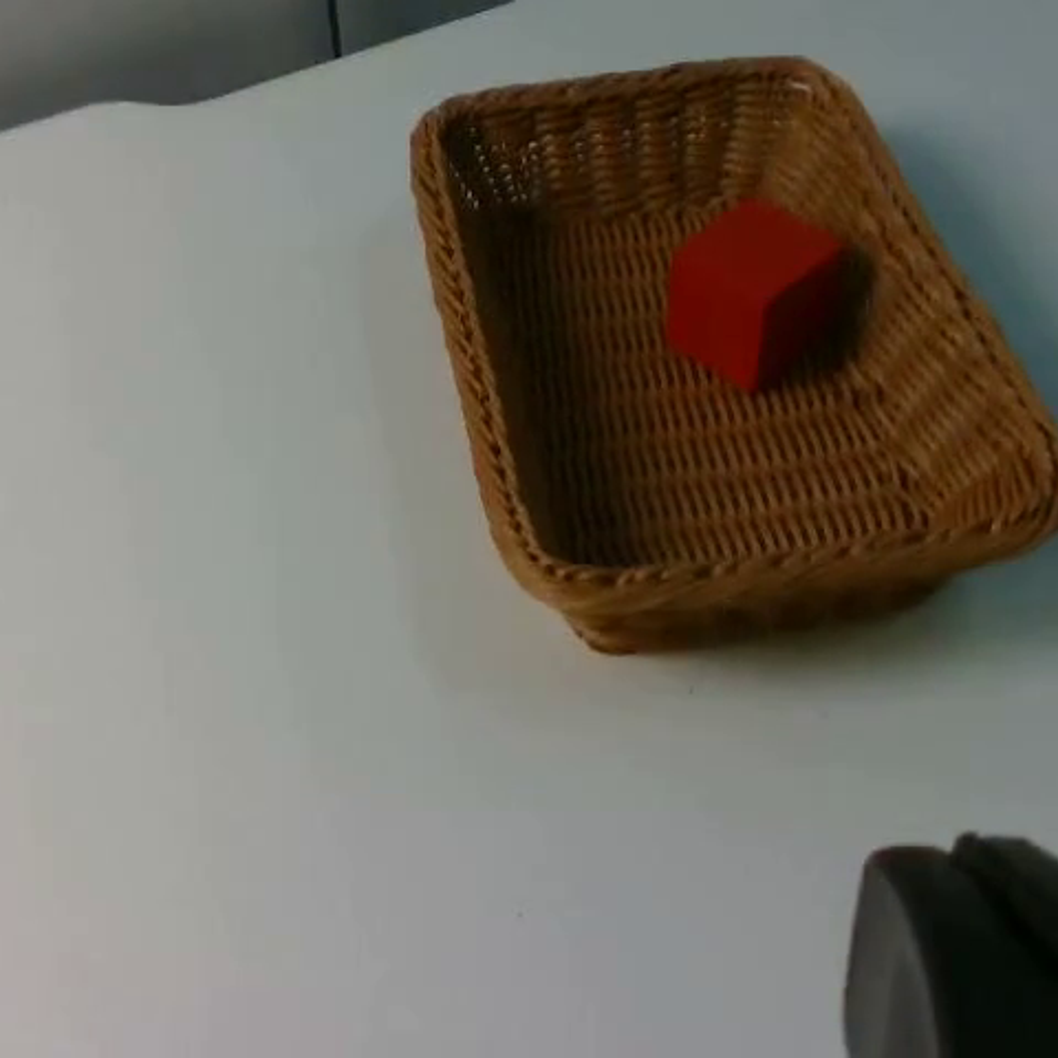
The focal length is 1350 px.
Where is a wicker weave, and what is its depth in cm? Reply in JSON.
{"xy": [673, 508], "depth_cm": 53.8}
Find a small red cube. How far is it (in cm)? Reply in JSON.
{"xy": [757, 281], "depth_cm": 54.5}
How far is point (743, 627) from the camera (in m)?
0.498
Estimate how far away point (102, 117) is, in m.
0.747
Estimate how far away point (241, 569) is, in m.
0.539
